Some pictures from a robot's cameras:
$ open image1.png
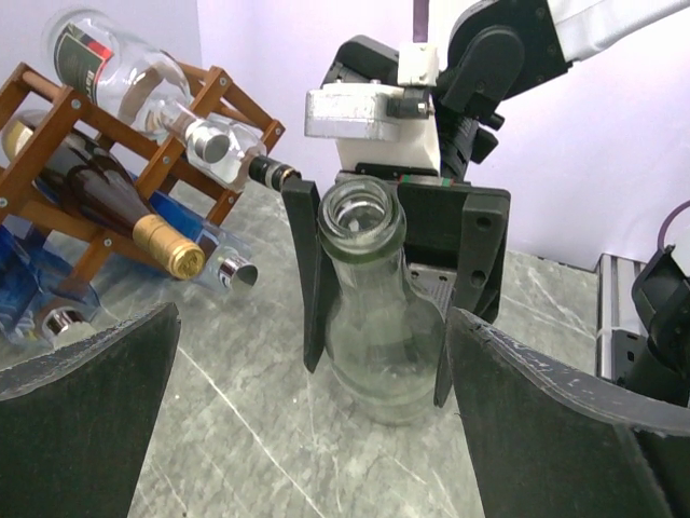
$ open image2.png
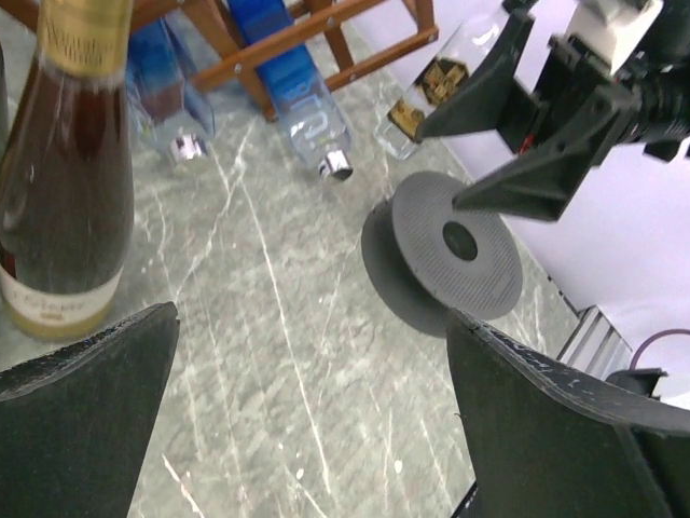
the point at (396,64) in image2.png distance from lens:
32.3 inches
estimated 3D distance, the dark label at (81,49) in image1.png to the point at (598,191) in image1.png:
25.8 inches
